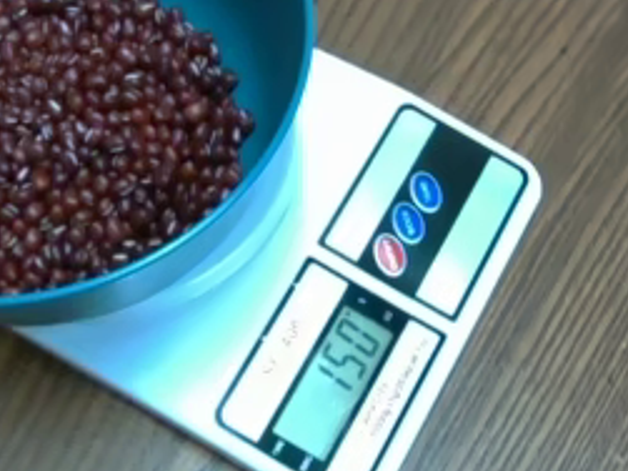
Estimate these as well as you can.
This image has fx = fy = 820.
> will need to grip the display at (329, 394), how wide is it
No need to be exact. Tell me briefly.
About 21 millimeters.
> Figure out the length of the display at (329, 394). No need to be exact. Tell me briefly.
About 51 millimeters.
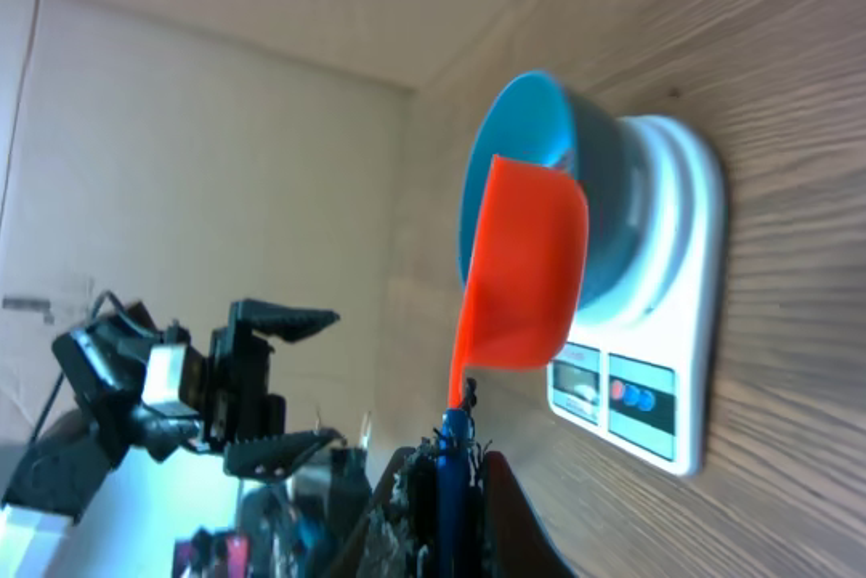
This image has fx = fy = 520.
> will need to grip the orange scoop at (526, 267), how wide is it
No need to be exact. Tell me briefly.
About 29 millimeters.
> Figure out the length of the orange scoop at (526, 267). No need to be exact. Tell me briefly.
About 56 millimeters.
